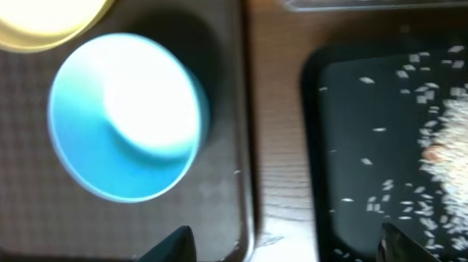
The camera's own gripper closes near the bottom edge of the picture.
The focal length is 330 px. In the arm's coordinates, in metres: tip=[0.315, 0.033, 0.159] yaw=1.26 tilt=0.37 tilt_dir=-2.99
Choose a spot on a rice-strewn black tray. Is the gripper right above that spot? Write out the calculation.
Rice-strewn black tray: pixel (349, 107)
Going straight down, the gripper lands at: (317, 158)
Offset right in the picture ≈ 0.023 m
Offset up in the picture ≈ 0.039 m
Picture right, in the arm's axes = (cos(yaw), sin(yaw)) = (cos(1.26), sin(1.26)) = (0.306, 0.952)
Picture up, in the arm's axes = (-sin(yaw), cos(yaw)) = (-0.952, 0.306)
Move = offset right × picture right + offset up × picture up = 0.023 × (0.306, 0.952) + 0.039 × (-0.952, 0.306) = (-0.030, 0.034) m
Goal = tip + move = (0.315, 0.033) + (-0.030, 0.034) = (0.285, 0.067) m
Length of the move = √((-0.030)² + 0.034²) = 0.045 m
Lined up (within 0.02 m)? 0.045 ≥ 0.02, so no
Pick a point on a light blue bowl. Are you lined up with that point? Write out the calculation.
Light blue bowl: pixel (127, 110)
Going straight down, the gripper lands at: (317, 158)
Offset right in the picture ≈ -0.163 m
Offset up in the picture ≈ 0.036 m
Picture right, in the arm's axes = (cos(yaw), sin(yaw)) = (cos(1.26), sin(1.26)) = (0.306, 0.952)
Picture up, in the arm's axes = (-sin(yaw), cos(yaw)) = (-0.952, 0.306)
Move = offset right × picture right + offset up × picture up = -0.163 × (0.306, 0.952) + 0.036 × (-0.952, 0.306) = (-0.084, -0.144) m
Goal = tip + move = (0.315, 0.033) + (-0.084, -0.144) = (0.231, -0.111) m
Length of the move = √((-0.084)² + (-0.144)²) = 0.167 m
Lined up (within 0.02 m)? 0.167 ≥ 0.02, so no
